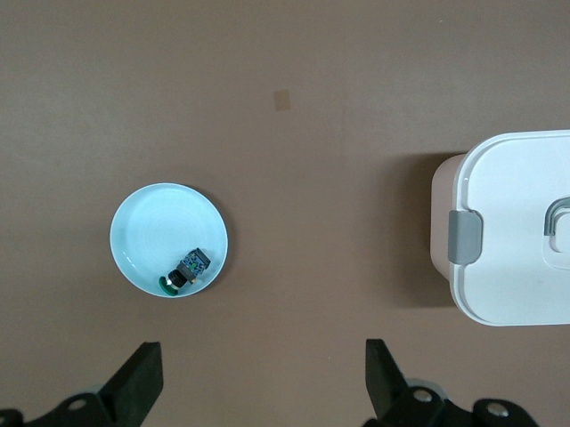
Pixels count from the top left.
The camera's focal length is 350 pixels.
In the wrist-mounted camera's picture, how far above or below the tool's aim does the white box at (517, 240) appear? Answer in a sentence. To line the gripper up with the white box at (517, 240) in its own frame, it must move 1.5 centimetres up.
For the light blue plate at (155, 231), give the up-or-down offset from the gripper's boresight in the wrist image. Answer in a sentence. In the tool frame, the up-or-down offset from the tool line to the light blue plate at (155, 231) is 0.4 centimetres up.
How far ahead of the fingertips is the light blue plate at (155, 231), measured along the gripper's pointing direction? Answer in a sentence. For the fingertips to be even with the light blue plate at (155, 231), the arm must advance 39.2 centimetres.
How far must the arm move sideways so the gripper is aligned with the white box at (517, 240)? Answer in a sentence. The left/right gap between the gripper fingers and the white box at (517, 240) measures 27.5 centimetres right.
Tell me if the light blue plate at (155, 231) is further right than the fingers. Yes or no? No
